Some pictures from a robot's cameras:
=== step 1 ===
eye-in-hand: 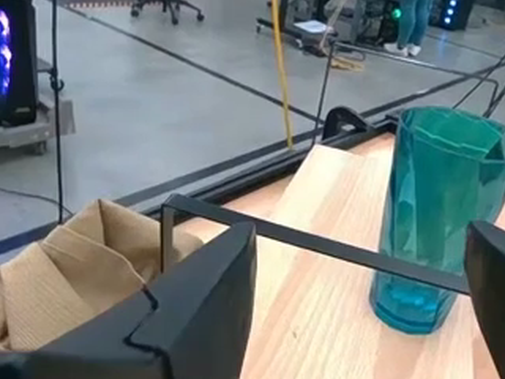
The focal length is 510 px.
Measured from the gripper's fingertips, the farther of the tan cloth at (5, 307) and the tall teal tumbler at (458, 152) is the tan cloth.
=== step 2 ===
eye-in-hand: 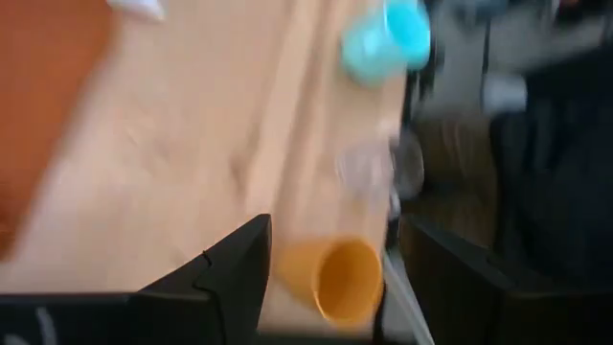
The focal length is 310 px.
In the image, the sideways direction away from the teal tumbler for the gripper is left.
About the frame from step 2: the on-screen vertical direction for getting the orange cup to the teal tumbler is up
